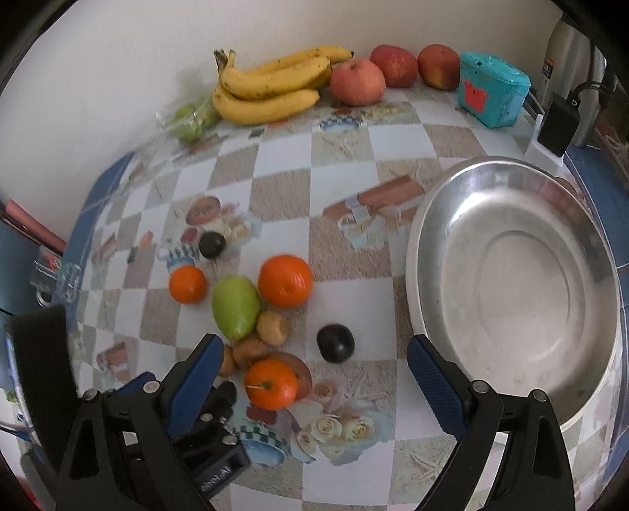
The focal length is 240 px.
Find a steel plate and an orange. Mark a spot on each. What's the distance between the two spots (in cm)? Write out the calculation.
Steel plate: at (512, 286), depth ≈ 14.5 cm
Orange: at (285, 281), depth ≈ 16.2 cm
Offset in the image plane ≈ 17.9 cm
Depth offset = 16.2 − 14.5 = 1.7 cm
Distance = √(offset in the image plane² + depth offset²) = √(17.9² + 1.7²) = 18.0 cm
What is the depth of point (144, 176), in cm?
33.9
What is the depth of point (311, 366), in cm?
16.6
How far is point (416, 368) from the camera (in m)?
0.10
